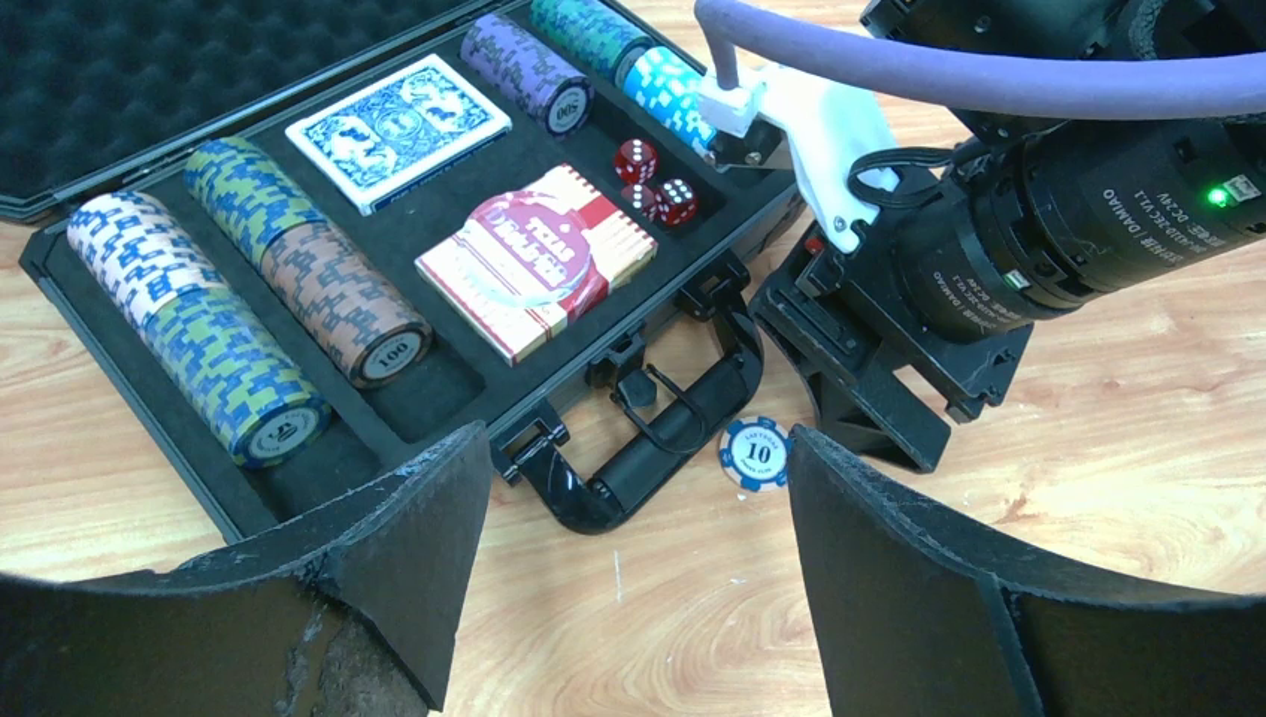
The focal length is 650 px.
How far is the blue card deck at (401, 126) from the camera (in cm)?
33.8
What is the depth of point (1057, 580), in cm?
6.6
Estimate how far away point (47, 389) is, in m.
0.298
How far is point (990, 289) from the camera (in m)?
0.206
